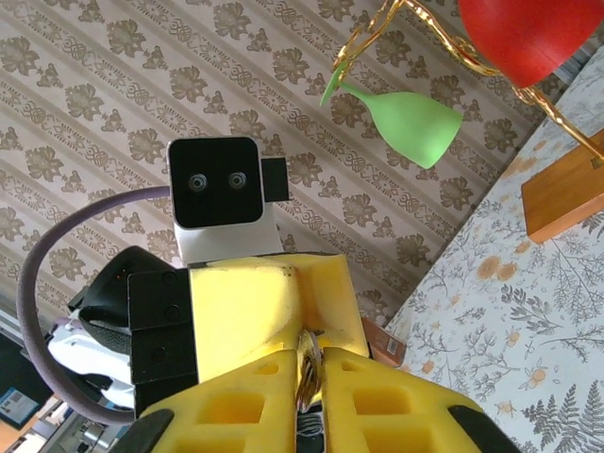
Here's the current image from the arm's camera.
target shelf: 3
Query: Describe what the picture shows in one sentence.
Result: A yellow gripper with black parts points into a room with patterned wallpaper, near a gold-coloured curved stand holding a green cup-like object and a red one, with a wooden block at its base.
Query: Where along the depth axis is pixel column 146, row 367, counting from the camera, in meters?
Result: 0.143 m
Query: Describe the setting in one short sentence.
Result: It is an indoor space with floral-patterned wallpaper and a pale surface printed with leaves and plants.
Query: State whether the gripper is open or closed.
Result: Nearly closed
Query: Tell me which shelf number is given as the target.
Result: The target shelf is number 3.
